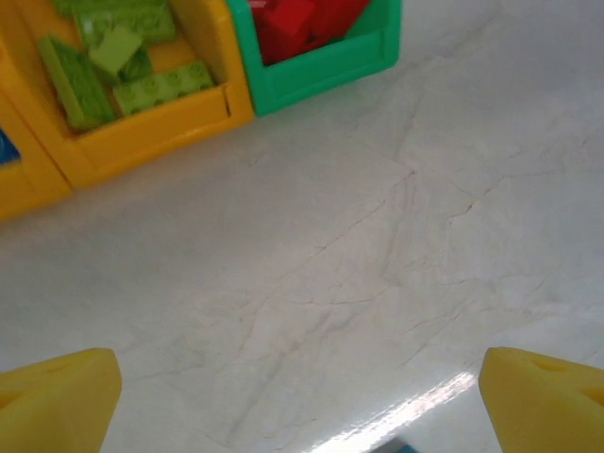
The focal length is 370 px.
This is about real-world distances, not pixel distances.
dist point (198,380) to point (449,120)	27.9 cm.
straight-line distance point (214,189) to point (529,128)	27.7 cm.
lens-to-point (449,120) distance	31.0 cm.
